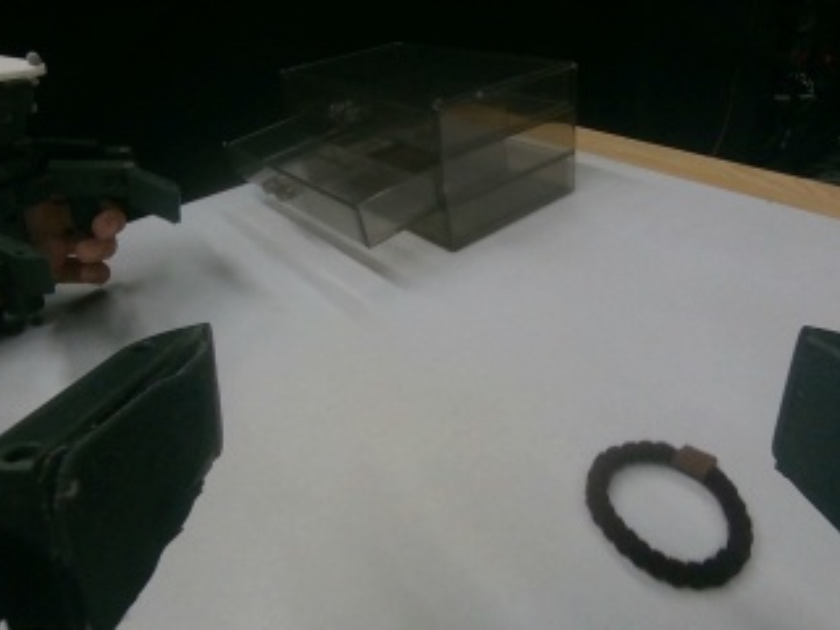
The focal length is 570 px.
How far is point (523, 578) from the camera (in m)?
0.210
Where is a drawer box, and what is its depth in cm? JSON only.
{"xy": [434, 137], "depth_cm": 37.0}
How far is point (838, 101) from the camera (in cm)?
167.2
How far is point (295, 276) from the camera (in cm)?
41.5
